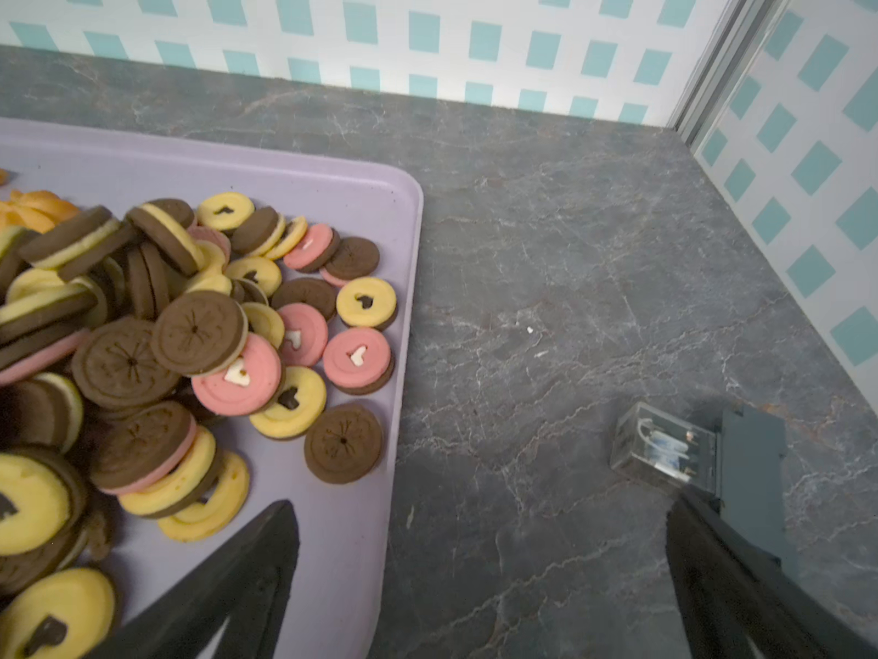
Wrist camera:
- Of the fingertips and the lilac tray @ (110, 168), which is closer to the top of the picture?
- The lilac tray @ (110, 168)
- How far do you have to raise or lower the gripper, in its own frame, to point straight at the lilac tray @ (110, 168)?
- Up by 6.2 centimeters
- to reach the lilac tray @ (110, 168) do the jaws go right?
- No
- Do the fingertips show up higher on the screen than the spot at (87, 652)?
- Yes
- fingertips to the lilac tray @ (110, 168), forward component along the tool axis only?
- 19.3 centimeters
